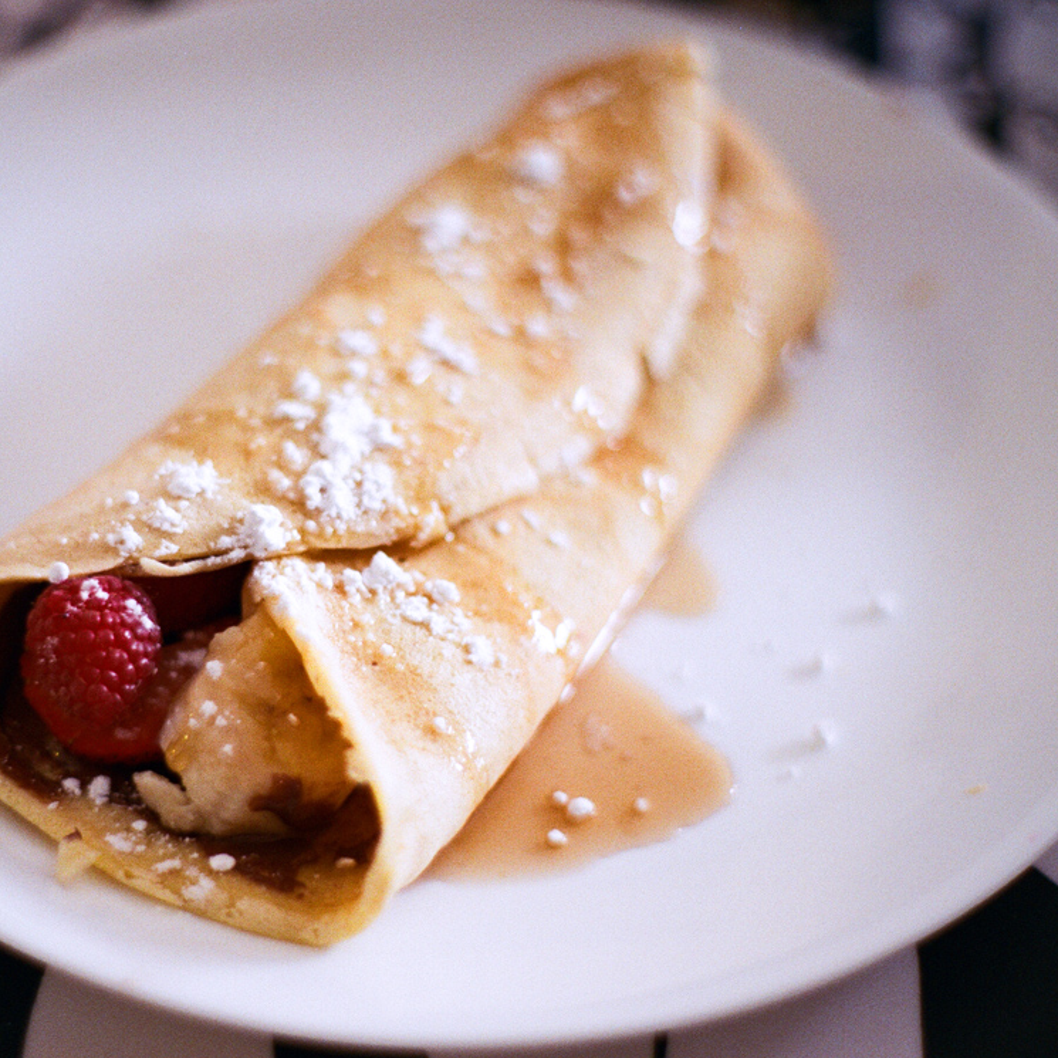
Does the white plate fall at a range of less than 14 cm from the camera?
no
Does the red raspberry seen at (x=93, y=663) fall at a range of less than 35 cm from the camera?
yes
Does the rolled crepe fall at a range of less than 40 cm from the camera?
yes
Does the point at (x=364, y=920) fall at a range of less than 30 cm from the camera?
yes
